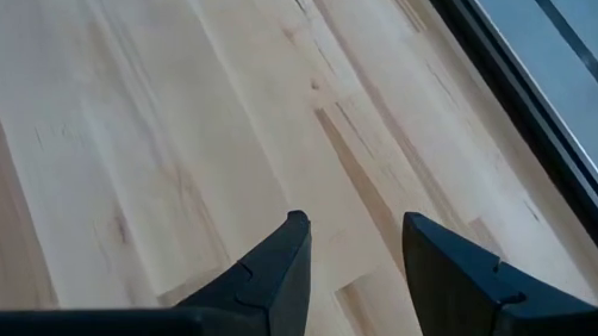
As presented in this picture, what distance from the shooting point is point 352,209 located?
249mm

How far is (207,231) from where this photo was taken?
0.234 m

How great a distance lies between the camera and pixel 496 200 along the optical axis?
26.2 cm

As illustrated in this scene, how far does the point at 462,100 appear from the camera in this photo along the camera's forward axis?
28.6cm

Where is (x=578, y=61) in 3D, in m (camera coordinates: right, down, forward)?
(1.142, -0.436, 1.479)

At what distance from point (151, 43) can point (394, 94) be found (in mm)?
175

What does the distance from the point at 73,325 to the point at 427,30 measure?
12.62 inches

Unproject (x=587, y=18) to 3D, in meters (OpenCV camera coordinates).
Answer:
(1.257, -0.652, 1.566)

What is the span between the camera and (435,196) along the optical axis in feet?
0.846

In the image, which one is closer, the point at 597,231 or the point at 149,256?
the point at 149,256

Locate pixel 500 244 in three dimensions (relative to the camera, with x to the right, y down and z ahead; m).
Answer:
(0.137, 0.052, 0.252)

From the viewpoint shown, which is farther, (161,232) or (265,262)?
(161,232)

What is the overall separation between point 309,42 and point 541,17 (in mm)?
1689

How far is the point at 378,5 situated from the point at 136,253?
251mm

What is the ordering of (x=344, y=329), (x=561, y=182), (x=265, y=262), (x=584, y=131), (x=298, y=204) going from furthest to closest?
(x=584, y=131) > (x=561, y=182) > (x=298, y=204) > (x=344, y=329) > (x=265, y=262)

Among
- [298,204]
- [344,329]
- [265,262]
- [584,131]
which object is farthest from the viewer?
[584,131]

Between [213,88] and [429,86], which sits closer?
[213,88]

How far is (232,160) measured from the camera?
0.820ft

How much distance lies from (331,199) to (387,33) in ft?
0.471

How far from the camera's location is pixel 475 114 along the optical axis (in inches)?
11.15

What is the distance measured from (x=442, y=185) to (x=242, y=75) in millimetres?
158

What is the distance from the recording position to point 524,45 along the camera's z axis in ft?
4.799

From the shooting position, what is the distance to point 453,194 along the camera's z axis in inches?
10.22
